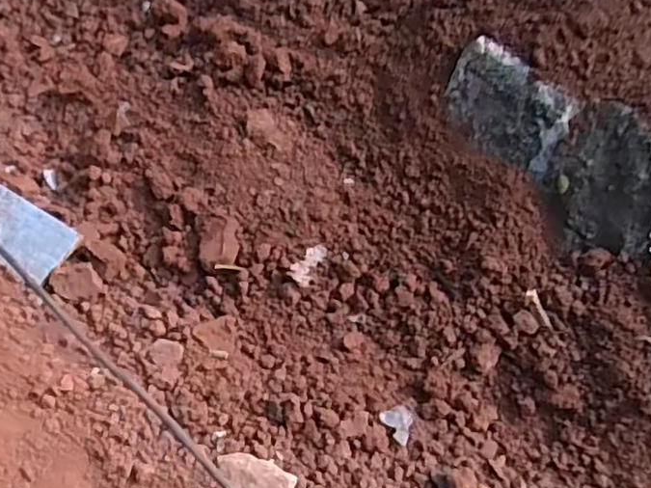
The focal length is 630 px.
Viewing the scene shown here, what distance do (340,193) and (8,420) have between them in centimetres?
53.0

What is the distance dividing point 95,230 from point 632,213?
75.2cm

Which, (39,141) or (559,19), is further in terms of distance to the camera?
(39,141)

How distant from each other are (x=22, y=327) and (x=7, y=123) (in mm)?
452

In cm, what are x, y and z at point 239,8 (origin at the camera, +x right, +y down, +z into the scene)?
(-15.0, -40.8, 112.6)

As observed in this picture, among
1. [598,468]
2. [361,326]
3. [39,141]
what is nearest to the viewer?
[598,468]

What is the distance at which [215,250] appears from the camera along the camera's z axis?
0.876m

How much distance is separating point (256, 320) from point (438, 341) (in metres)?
0.248

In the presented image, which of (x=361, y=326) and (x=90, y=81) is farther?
(x=90, y=81)

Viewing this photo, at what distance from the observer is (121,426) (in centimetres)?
73.2

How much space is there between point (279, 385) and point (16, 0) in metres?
1.066

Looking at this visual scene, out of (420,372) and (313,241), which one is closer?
(420,372)

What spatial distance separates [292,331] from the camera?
85.7 cm

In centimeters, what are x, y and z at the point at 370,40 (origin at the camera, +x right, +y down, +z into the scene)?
(7.2, -32.3, 103.4)

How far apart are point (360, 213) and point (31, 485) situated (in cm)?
55.0

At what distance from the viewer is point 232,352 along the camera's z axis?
2.733 feet

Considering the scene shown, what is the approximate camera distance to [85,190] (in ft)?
3.247

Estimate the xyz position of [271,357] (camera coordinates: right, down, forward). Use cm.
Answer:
(-7.3, 15.4, 83.9)

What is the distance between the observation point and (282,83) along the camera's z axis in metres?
1.020

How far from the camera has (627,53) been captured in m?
0.898

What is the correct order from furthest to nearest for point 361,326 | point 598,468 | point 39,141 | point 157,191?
1. point 39,141
2. point 157,191
3. point 361,326
4. point 598,468

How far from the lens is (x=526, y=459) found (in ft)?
2.470

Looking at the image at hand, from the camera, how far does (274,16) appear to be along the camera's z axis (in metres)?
1.097
